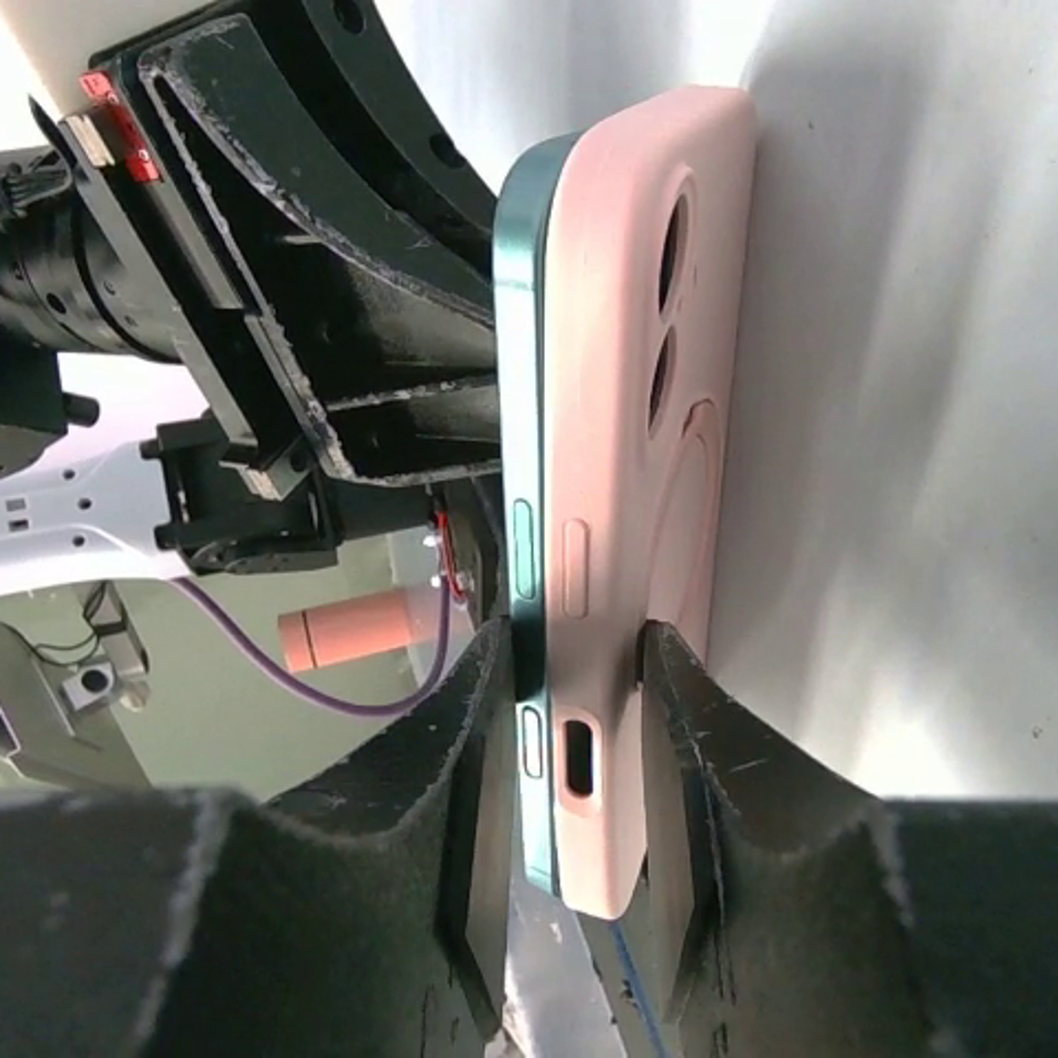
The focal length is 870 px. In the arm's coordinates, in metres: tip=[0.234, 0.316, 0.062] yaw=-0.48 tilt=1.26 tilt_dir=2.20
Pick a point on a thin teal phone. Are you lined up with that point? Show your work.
Thin teal phone: at (523, 203)
Where the gripper would land if lowered straight down: (821, 583)
Error right in the image ~ 0.014 m (as if seen from straight overhead; perspective puts the point's pixel left of the landing spot)
Error up in the image ~ 0.071 m
Image right, in the arm's axes = (cos(yaw), sin(yaw)) = (cos(-0.48), sin(-0.48)) = (0.887, -0.462)
Image up, in the arm's axes = (-sin(yaw), cos(yaw)) = (0.462, 0.887)
Move = error right * image right + error up * image up = 0.014 * (0.887, -0.462) + 0.071 * (0.462, 0.887) = (0.045, 0.057) m
Goal = tip + move = (0.234, 0.316) + (0.045, 0.057) = (0.279, 0.373) m
Distance to move = sqrt(0.045**2 + 0.057**2) = 0.073 m
Lined up (within 0.02 m)? 0.073 >= 0.02, so no
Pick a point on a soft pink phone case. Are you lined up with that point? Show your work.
Soft pink phone case: at (635, 413)
Where the gripper would land if lowered straight down: (821, 583)
Error right in the image ~ 0.025 m (as if seen from straight overhead; perspective puts the point's pixel left of the landing spot)
Error up in the image ~ 0.047 m
Image right, in the arm's axes = (cos(yaw), sin(yaw)) = (cos(-0.48), sin(-0.48)) = (0.887, -0.462)
Image up, in the arm's axes = (-sin(yaw), cos(yaw)) = (0.462, 0.887)
Move = error right * image right + error up * image up = 0.025 * (0.887, -0.462) + 0.047 * (0.462, 0.887) = (0.044, 0.030) m
Goal = tip + move = (0.234, 0.316) + (0.044, 0.030) = (0.278, 0.346) m
Distance to move = sqrt(0.044**2 + 0.030**2) = 0.053 m
Lined up (within 0.02 m)? 0.053 >= 0.02, so no
